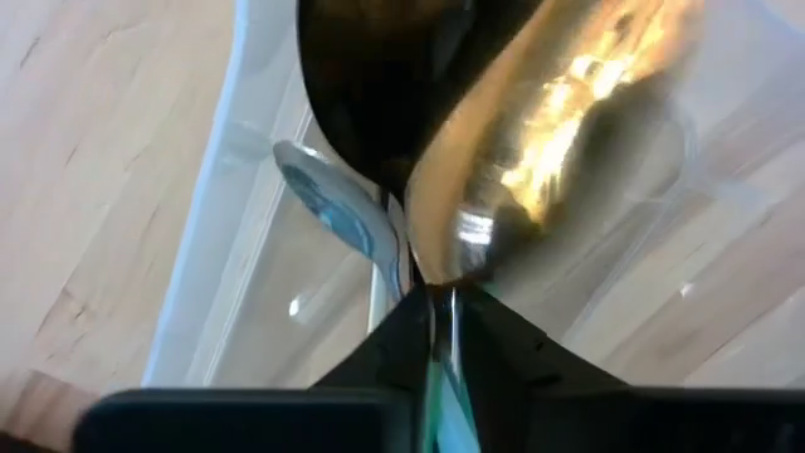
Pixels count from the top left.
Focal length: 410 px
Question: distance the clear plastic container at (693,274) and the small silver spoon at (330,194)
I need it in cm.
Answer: 13.6

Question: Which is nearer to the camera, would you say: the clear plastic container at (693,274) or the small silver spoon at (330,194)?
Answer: small silver spoon

